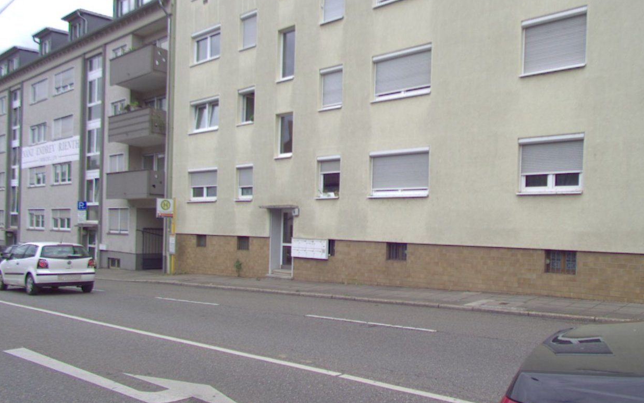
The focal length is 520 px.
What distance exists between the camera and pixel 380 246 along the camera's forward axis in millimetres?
15800

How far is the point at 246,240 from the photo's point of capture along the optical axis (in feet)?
68.2

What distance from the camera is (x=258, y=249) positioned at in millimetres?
19974

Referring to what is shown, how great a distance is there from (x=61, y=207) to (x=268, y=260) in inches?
770

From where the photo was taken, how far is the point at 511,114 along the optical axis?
42.6 ft

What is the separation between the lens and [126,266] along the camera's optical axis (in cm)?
2732

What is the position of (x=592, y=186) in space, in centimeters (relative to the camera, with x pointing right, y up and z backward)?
(624, 35, -1146)

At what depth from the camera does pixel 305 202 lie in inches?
717

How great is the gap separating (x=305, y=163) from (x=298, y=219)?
75.7 inches

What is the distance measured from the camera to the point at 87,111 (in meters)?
31.7

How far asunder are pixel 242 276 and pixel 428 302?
1004cm

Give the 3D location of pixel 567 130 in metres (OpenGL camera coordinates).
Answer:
(5.85, 1.67, -11.99)

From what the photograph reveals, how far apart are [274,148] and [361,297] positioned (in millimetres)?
7951

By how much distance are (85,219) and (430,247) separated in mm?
19253

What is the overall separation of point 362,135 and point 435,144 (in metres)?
2.76

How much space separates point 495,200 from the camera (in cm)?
1316

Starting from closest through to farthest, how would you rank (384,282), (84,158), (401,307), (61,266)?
(401,307), (61,266), (384,282), (84,158)

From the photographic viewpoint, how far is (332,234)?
17219 millimetres

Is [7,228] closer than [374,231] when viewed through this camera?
No

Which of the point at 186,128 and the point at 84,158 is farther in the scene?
the point at 84,158

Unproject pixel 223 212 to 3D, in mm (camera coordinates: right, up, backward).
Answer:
(-3952, -452, -21614)

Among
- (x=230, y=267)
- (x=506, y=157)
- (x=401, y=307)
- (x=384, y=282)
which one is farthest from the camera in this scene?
(x=230, y=267)

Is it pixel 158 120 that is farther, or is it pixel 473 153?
pixel 158 120
